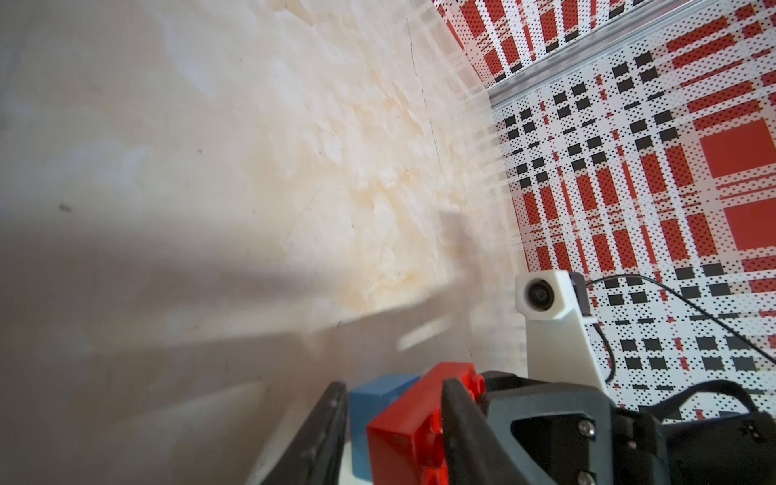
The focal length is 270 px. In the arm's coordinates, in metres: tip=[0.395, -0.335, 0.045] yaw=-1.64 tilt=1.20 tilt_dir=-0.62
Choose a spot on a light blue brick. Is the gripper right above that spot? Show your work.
Light blue brick: at (378, 393)
Going straight down, the gripper lands at: (327, 391)
Offset right in the picture: about 0.018 m
Offset up in the picture: about -0.001 m
Picture right, in the arm's axes = (cos(yaw), sin(yaw)) = (cos(-1.64), sin(-1.64)) = (-0.069, -0.998)
Picture up, in the arm's axes = (-sin(yaw), cos(yaw)) = (0.998, -0.069)
Move = offset right * picture right + offset up * picture up = 0.018 * (-0.069, -0.998) + (-0.001) * (0.998, -0.069) = (-0.002, -0.018) m
Goal = tip + move = (0.395, -0.335) + (-0.002, -0.018) = (0.393, -0.353) m
Distance to move = sqrt((-0.002)^2 + (-0.018)^2) = 0.018 m
Lined up (within 0.02 m)? 0.018 < 0.02, so yes
